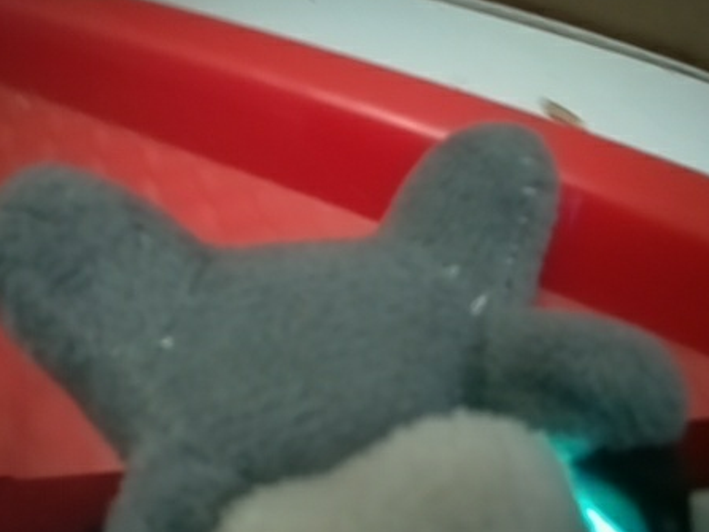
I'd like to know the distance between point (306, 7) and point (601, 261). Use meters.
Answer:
0.09
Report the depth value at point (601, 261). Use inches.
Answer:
3
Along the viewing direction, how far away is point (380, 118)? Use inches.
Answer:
3
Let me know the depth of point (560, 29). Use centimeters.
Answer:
12
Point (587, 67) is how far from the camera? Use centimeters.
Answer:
12
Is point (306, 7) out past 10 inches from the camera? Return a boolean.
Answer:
False
